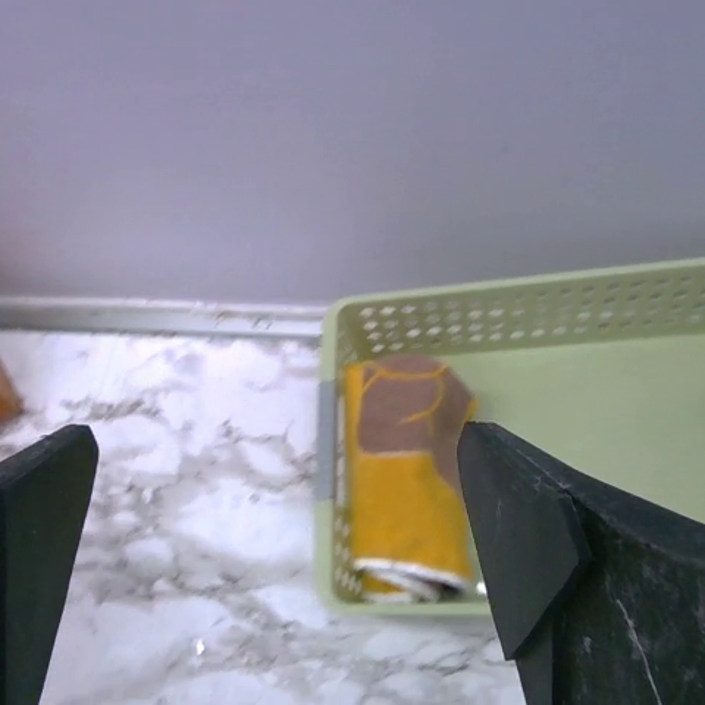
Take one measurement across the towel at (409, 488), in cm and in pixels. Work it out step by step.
True size ≈ 15.4 cm
Edge pixels: (409, 356), (409, 601)
Size in pixels = 601 - 356 = 245 px
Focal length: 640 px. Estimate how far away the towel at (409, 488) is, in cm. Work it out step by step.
Distance from the camera = focal length × true size / size in pixels = 640 × 15.4 / 245 = 40.2 cm
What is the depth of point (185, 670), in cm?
43.5
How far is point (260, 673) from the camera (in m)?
0.422
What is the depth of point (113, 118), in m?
0.408
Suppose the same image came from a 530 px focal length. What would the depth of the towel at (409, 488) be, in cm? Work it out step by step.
Distance from the camera = focal length × true size / size in pixels = 530 × 15.4 / 245 = 33.3 cm
